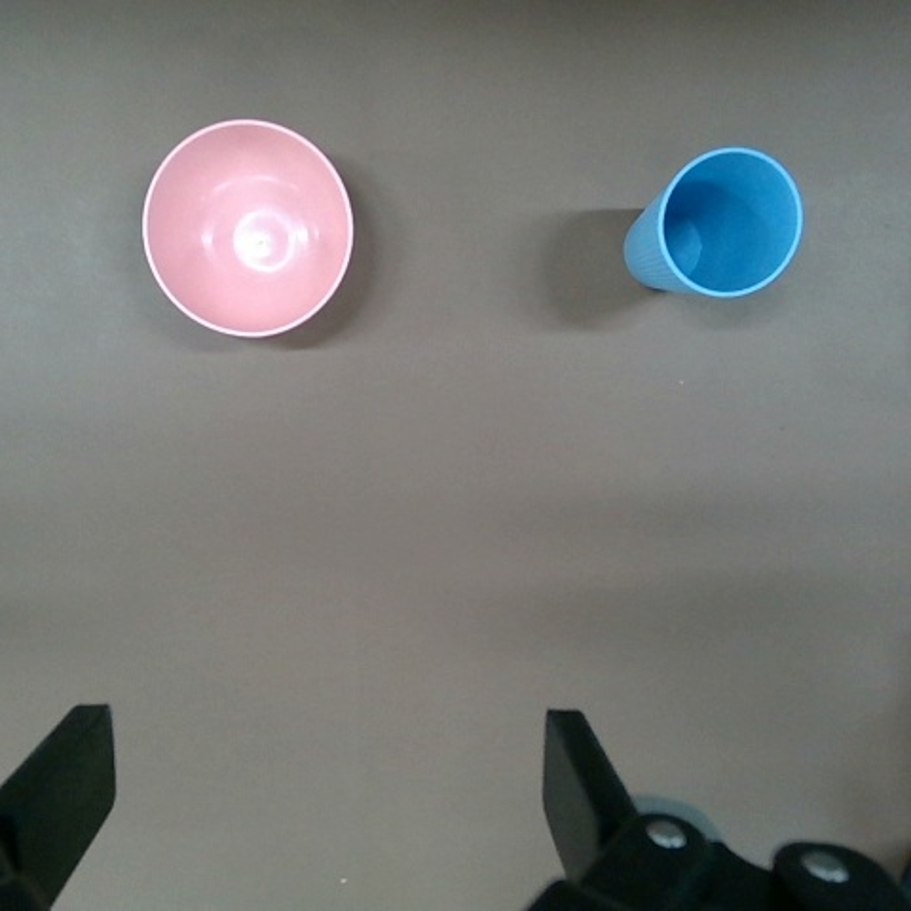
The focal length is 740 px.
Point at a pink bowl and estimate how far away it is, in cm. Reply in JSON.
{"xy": [247, 207], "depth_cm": 50.4}
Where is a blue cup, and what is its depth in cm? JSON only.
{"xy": [718, 232], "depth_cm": 49.1}
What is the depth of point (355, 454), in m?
0.541
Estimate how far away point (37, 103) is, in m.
0.510
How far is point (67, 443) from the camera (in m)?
0.542
